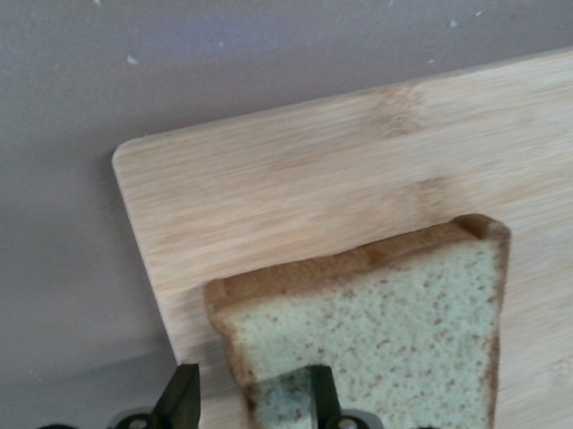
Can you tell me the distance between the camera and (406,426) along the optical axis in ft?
0.572

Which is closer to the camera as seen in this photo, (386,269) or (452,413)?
(386,269)

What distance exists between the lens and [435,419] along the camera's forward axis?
0.584ft

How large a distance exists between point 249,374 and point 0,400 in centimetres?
9.6

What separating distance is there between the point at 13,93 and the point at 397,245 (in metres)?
0.138

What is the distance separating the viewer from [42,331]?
0.508 feet

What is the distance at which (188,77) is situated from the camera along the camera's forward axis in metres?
0.146

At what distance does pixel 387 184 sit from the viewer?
162 millimetres

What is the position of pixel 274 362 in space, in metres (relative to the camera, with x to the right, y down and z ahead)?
(-0.004, 0.052, 0.150)

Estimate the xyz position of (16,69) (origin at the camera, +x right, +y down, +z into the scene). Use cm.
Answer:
(-8.3, -4.4, 13.3)

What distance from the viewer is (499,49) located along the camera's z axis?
17.4 cm

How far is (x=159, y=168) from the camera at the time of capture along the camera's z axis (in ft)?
0.460

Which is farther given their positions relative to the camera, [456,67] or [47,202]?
[456,67]

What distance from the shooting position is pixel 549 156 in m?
0.177

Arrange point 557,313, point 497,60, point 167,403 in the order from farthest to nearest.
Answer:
point 557,313 > point 497,60 > point 167,403

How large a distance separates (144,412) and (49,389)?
0.219 ft

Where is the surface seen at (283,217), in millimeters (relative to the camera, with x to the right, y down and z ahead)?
(-1, 1, 155)

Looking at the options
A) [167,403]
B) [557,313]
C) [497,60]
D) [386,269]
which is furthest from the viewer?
[557,313]

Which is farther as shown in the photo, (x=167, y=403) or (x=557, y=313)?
(x=557, y=313)

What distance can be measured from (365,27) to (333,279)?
0.299ft

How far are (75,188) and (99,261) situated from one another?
2.7 cm

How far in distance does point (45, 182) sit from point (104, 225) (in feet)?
0.076

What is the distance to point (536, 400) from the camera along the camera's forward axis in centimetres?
21.9
